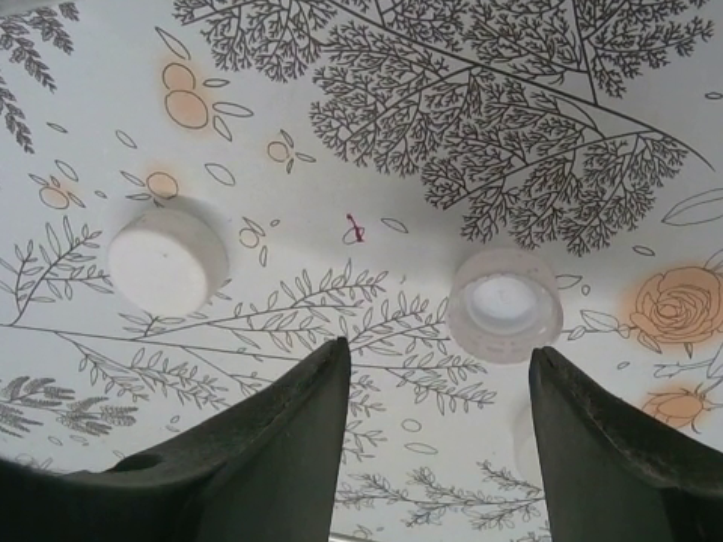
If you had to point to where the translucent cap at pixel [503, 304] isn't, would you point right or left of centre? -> Left.
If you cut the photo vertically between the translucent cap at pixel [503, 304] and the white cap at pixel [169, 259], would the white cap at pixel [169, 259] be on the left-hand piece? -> Yes.
